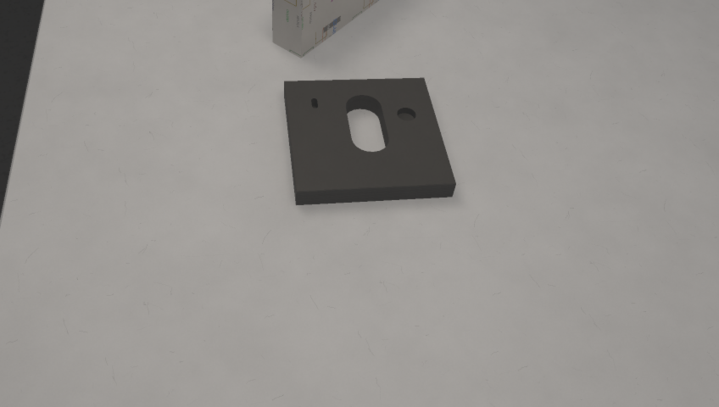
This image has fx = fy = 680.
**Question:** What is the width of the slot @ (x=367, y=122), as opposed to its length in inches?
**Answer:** 1.2

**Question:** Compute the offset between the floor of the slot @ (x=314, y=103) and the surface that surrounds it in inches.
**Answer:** 0.4

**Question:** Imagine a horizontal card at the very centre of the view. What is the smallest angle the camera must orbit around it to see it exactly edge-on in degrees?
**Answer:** 50

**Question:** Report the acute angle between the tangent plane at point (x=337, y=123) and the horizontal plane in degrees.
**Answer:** 0

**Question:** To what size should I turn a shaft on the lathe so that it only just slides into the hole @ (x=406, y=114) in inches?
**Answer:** 0.6

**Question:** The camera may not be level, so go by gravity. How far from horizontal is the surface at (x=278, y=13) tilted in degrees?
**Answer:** 90

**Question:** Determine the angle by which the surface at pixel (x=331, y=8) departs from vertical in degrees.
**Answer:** 0

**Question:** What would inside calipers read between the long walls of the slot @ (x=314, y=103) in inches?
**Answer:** 0.2

